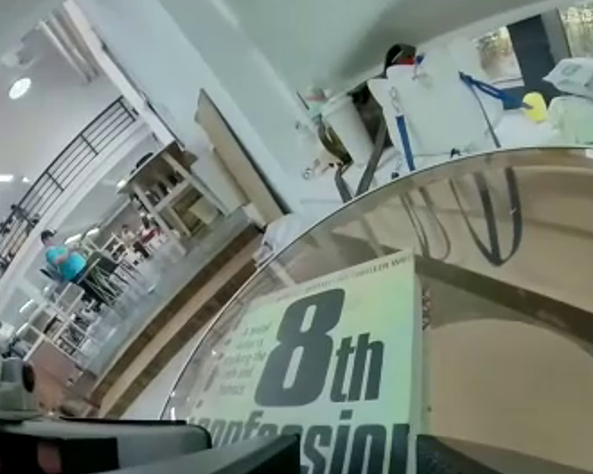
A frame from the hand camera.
Which is closer: the spot at (347, 205), the spot at (257, 175)?
=> spot at (347, 205)
Does the spot at (239, 198) appear deeper in the image than the spot at (367, 135)?
=> Yes.
Of the spot at (159, 282) and the spot at (491, 169), which sits deeper in the scene?
=> spot at (159, 282)
What's the camera depth reading for the spot at (209, 236)? I need it in feet. Number only.
=> 8.4
So how far is the spot at (257, 175) from the spot at (491, 169)? I need it in feet. Number only.
=> 4.5
